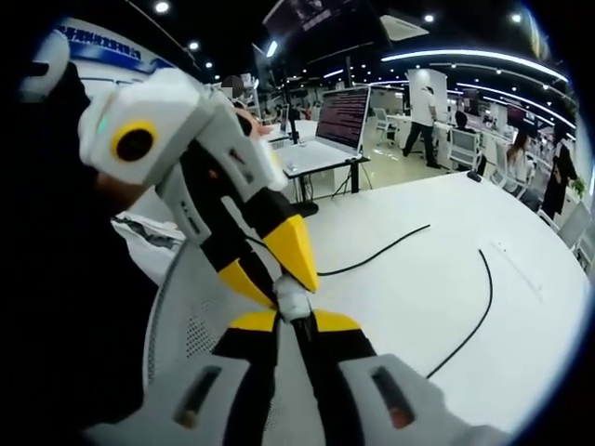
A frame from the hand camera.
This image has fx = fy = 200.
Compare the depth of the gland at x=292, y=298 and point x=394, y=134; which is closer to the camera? The gland at x=292, y=298
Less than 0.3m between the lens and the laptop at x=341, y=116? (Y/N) N
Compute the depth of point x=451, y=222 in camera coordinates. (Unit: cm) 48.5cm
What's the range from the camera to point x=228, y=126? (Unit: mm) 104mm
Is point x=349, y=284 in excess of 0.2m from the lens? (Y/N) Y
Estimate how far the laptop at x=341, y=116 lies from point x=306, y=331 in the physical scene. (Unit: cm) 74.4cm
